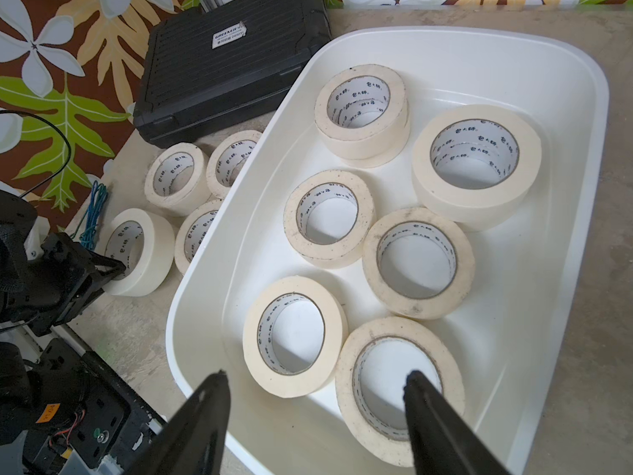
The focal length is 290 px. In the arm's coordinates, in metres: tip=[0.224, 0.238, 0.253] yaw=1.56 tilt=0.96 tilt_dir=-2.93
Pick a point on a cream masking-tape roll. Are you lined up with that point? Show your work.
Cream masking-tape roll: at (391, 347)
Going straight down, the gripper lands at: (380, 382)
Gap right in the picture: about 0.015 m
Gap up in the picture: about 0.032 m
Picture right, in the arm's axes = (cos(yaw), sin(yaw)) = (cos(1.56), sin(1.56)) = (0.011, 1.000)
Picture up, in the arm's axes = (-sin(yaw), cos(yaw)) = (-1.000, 0.011)
Move = gap right * picture right + gap up * picture up = 0.015 * (0.011, 1.000) + 0.032 * (-1.000, 0.011) = (-0.032, 0.015) m
Target = tip + move = (0.224, 0.238) + (-0.032, 0.015) = (0.192, 0.253) m
Length of the move = sqrt((-0.032)^2 + 0.015^2) = 0.035 m
Lined up (within 0.02 m)? 0.035 >= 0.02, so no
